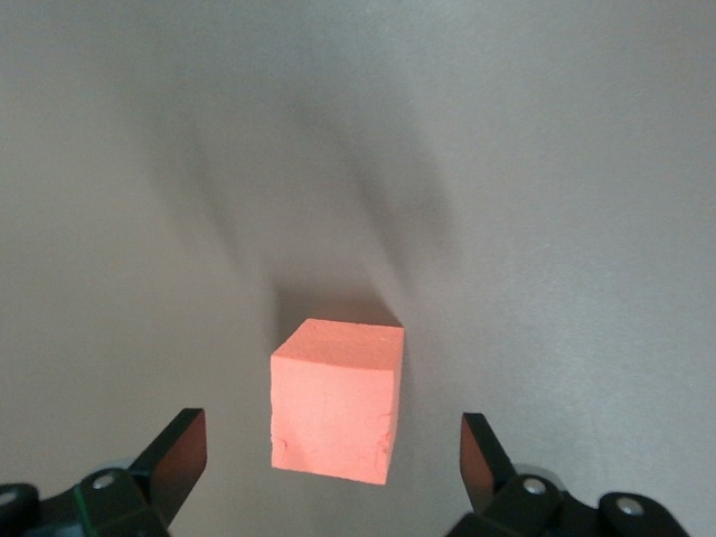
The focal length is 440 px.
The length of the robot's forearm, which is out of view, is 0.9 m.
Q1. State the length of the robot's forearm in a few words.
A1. 0.9 m

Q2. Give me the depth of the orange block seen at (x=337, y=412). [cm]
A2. 20.2 centimetres.

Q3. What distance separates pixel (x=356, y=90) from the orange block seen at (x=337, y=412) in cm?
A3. 16.5 centimetres.

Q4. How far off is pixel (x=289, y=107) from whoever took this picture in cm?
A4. 23.7 centimetres.

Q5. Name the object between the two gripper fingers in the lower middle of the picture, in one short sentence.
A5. It is an orange-pink foam-like block.

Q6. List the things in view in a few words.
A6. Block, two black gripper fingers, grey surface

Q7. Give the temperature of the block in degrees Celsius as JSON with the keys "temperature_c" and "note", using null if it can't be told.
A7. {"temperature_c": null, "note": "The photo can't show the block's temperature."}

